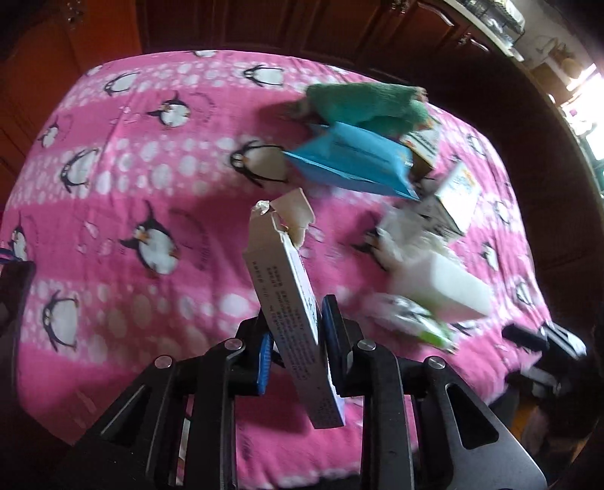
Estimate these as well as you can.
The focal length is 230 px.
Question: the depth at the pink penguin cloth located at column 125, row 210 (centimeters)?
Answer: 15.0 centimeters

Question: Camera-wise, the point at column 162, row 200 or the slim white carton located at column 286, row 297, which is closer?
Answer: The slim white carton located at column 286, row 297

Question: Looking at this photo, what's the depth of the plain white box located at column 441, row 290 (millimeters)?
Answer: 128 millimeters

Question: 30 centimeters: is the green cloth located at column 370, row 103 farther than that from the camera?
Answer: No

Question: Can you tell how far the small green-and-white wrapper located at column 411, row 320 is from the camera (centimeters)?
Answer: 13.8 centimeters

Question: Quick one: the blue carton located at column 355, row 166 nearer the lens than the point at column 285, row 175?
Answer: Yes

